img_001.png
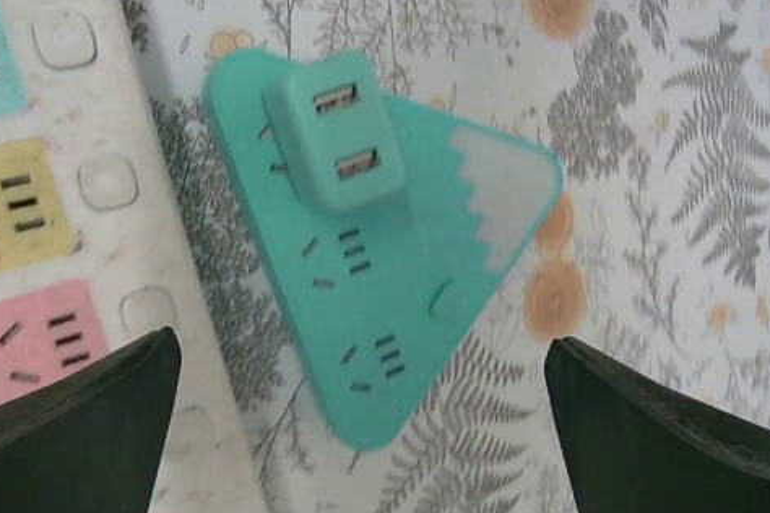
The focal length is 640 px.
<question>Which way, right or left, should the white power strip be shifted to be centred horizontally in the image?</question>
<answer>right</answer>
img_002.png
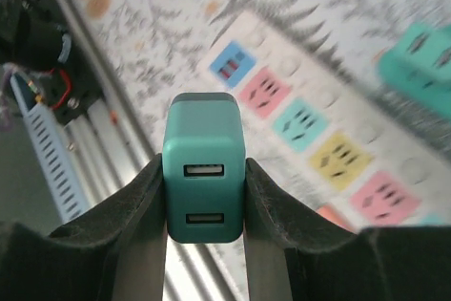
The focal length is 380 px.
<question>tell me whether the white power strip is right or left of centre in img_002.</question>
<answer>right</answer>
